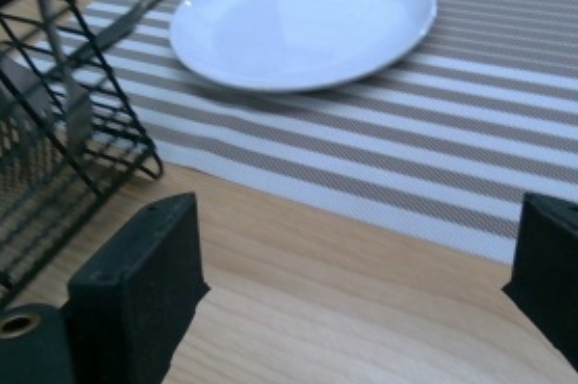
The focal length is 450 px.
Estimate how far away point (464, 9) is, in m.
0.347
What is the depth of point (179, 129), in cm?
29.5
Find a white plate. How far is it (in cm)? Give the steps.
Location: (312, 13)
Edge pixels: (173, 19), (433, 19)
Apparent size = 433 − 173 = 260 px
True size ≈ 19.8 cm
Distance = focal length × true size / apparent size = 450 × 19.8 / 260 = 34.3 cm
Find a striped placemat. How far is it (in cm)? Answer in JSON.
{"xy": [414, 150], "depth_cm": 26.0}
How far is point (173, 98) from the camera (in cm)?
31.6
